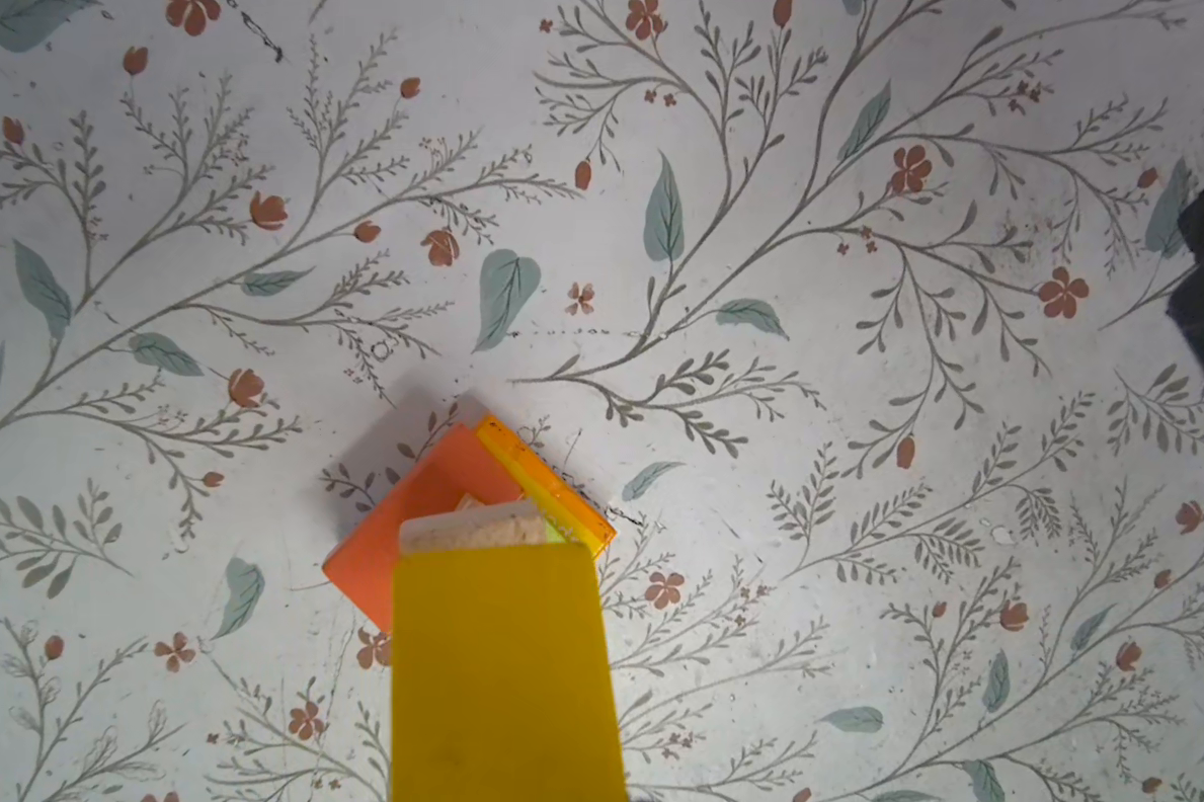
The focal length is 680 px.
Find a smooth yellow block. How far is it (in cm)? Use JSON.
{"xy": [510, 797], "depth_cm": 8.3}
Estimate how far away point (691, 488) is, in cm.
24.7
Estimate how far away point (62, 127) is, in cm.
20.9
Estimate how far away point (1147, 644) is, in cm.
27.7
